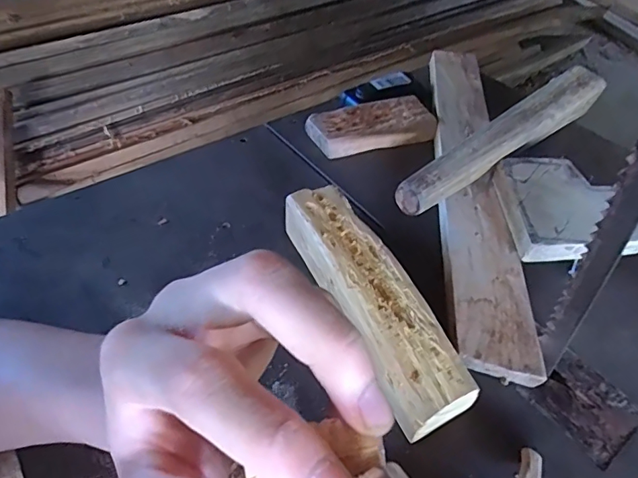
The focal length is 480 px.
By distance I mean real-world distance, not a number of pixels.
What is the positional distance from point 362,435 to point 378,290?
0.233m

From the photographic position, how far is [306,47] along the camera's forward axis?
1462 mm

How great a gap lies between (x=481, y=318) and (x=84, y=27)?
3.937ft

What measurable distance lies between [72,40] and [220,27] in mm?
372

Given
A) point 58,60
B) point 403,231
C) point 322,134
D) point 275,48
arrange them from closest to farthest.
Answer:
point 403,231
point 322,134
point 58,60
point 275,48

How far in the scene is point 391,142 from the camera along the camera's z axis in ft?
1.722

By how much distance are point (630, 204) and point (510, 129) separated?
23.4 cm

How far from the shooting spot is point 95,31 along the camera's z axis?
46.37 inches

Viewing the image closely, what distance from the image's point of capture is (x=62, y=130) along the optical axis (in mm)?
1142

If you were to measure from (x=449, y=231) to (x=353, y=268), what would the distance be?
11.1 cm

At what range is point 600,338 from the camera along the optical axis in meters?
0.366

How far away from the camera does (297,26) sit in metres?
1.395

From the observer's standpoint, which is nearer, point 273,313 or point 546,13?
point 273,313

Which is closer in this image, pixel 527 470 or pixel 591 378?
pixel 527 470

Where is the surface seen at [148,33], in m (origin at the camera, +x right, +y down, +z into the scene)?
(-0.438, -0.529, 1.230)

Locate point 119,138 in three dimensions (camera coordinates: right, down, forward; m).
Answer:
(-0.507, -0.255, 1.213)

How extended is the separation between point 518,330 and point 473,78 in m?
0.361

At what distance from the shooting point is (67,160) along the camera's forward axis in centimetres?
116.9

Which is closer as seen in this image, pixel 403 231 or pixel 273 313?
pixel 273 313

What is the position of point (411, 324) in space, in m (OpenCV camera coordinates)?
(0.063, 0.059, 0.326)

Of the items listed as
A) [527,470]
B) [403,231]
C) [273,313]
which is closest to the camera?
[273,313]

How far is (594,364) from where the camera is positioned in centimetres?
35.4

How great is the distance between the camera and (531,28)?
179.7 centimetres
